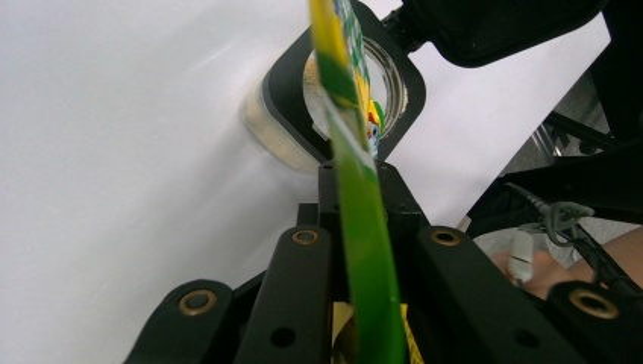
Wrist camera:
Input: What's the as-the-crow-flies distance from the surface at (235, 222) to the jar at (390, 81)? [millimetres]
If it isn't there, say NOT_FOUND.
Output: Roughly 136 millimetres
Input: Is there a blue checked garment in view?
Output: No
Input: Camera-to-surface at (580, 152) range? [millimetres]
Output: Roughly 1374 millimetres
